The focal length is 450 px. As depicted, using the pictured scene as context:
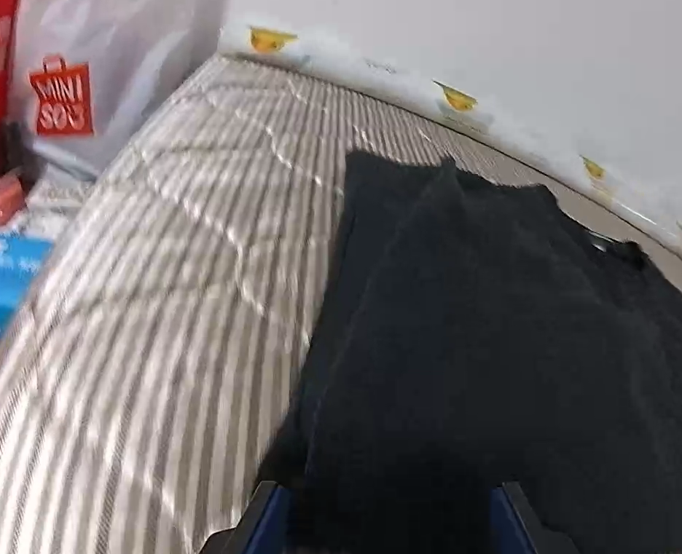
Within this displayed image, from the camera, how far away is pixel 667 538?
0.558ft

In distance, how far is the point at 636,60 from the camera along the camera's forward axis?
52.1 cm

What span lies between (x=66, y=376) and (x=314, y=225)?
16.7 centimetres

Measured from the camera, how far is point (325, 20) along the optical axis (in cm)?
51.1

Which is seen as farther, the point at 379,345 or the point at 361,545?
the point at 379,345

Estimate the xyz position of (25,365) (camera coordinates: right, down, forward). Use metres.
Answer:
(-0.124, 0.026, 0.142)

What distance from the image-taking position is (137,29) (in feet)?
1.305

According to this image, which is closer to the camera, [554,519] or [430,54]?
[554,519]

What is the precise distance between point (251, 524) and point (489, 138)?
55.5cm

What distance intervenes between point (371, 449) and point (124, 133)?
0.454m

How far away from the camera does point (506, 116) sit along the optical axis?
1.855 feet

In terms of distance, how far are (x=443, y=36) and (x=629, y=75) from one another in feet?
0.973

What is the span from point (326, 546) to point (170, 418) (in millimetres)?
71

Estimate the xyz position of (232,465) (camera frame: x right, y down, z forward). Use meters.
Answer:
(-0.039, 0.063, 0.143)

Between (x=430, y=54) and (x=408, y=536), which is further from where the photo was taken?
(x=430, y=54)

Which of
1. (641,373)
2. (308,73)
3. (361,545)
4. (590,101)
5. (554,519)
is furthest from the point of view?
(590,101)

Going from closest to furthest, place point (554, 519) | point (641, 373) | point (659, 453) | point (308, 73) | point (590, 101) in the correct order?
point (554, 519)
point (659, 453)
point (641, 373)
point (308, 73)
point (590, 101)

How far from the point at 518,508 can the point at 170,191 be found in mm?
241

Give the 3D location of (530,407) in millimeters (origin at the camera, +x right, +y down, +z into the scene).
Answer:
(91, 60, 194)

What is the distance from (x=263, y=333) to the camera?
193 mm

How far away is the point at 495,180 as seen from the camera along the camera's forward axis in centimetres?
45.7

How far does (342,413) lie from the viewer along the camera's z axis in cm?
16.1

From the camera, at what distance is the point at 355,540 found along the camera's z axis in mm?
133
